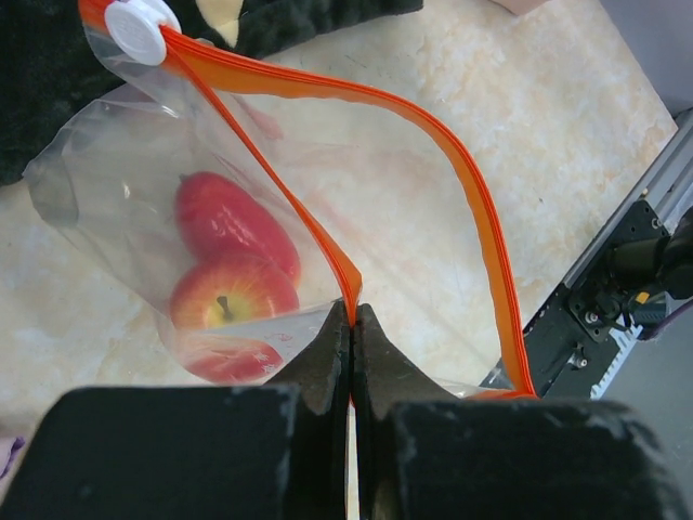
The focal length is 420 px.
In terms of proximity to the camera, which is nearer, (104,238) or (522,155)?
(104,238)

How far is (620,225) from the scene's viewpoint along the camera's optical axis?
527mm

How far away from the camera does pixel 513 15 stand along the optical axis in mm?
502

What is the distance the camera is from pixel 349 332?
0.117m

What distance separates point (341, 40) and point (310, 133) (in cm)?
10.5

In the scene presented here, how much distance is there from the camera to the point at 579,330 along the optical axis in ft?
1.598

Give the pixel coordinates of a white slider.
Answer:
(141, 23)

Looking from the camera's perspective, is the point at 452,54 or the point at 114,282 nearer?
the point at 114,282

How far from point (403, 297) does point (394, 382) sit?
13.20 inches

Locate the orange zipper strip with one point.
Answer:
(478, 206)

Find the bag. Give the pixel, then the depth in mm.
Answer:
[119, 183], 312 mm

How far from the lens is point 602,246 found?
514 millimetres

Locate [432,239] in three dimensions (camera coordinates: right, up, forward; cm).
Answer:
(8.2, 2.1, 43.1)

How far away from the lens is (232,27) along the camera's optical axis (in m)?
0.296

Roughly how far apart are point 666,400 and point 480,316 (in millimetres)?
303

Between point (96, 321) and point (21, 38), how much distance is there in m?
0.193

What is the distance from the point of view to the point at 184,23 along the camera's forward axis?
0.894 ft

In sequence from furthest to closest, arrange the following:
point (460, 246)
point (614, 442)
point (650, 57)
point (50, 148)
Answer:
point (650, 57), point (460, 246), point (50, 148), point (614, 442)

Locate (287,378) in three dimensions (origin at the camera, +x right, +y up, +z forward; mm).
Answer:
(-13, -24, 84)

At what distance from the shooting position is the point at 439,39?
18.05 inches
